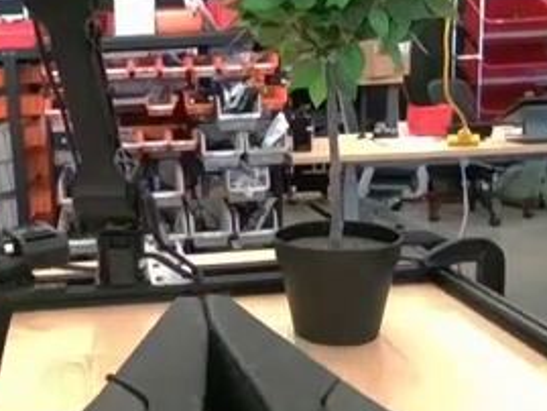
- Distance of point [456, 196] from the lens, in millimetres? Just the number.
= 3922
- Distance of point [238, 357] from the lens, in millimetres? Just the number.
= 81
- Distance of point [190, 137] from the lens, in millimetres? Just the number.
= 2271
- Distance of point [336, 367] from the lens, in millimetres? Just the number.
= 585
- Distance of point [505, 308] from the lens, in millimetres? Just the number.
= 693
- Distance of point [261, 19] from the lens, in millimetres? Just the number.
= 547
